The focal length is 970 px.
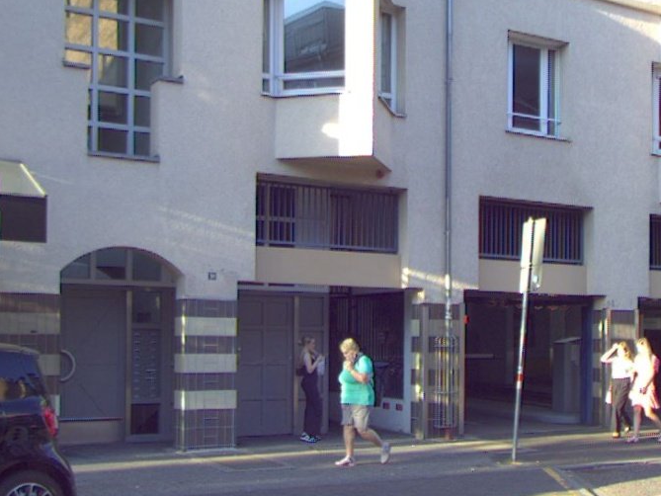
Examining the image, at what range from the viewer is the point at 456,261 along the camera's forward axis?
1573 centimetres

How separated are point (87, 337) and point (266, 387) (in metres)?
2.99

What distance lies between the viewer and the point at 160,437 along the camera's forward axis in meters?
13.9

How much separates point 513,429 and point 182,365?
5707 mm

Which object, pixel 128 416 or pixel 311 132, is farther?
pixel 128 416

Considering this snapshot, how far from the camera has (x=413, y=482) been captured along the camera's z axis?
1053cm

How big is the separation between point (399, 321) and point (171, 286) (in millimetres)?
4316

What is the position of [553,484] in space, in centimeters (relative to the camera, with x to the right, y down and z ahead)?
(246, 251, 1055)

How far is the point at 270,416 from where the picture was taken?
15480mm

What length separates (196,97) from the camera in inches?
536

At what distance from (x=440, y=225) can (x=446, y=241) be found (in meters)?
0.26

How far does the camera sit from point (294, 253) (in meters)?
14.4

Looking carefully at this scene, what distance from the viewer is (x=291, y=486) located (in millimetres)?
10008

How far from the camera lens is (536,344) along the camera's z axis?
101 ft

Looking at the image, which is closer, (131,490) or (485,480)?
(131,490)

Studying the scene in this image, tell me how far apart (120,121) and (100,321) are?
2.85 m

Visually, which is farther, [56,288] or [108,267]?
[108,267]

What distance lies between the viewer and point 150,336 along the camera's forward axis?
1457 cm

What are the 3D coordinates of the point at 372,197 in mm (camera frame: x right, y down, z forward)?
(736, -832, 17002)

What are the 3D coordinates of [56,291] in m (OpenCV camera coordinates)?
(-3.91, 0.61, 13.91)

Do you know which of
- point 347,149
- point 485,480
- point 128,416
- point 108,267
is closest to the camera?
point 485,480

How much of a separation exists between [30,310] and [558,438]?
7.94 m

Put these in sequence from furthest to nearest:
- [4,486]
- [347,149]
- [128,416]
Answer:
[128,416], [347,149], [4,486]
